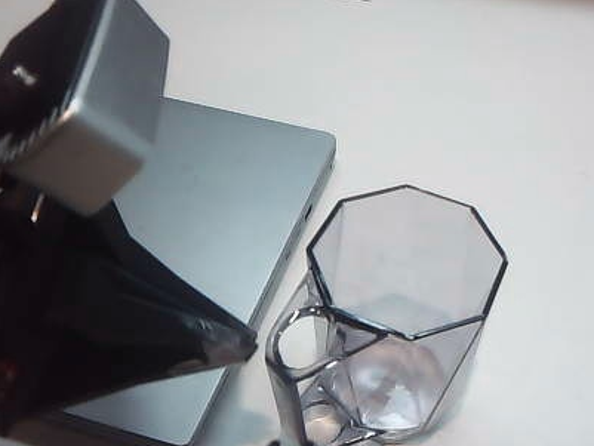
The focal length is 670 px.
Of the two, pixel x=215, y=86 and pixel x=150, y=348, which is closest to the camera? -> Pixel x=150, y=348.
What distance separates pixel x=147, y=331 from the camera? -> About 8.9 inches.
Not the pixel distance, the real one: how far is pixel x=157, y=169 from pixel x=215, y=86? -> About 4.7 inches.
